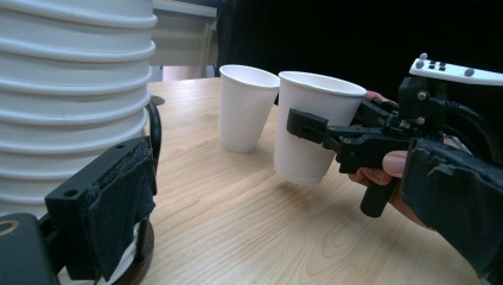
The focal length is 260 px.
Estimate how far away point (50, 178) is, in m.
0.114
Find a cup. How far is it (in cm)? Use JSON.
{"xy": [250, 86], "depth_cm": 32.3}
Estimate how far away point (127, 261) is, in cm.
18.4
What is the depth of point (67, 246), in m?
0.061
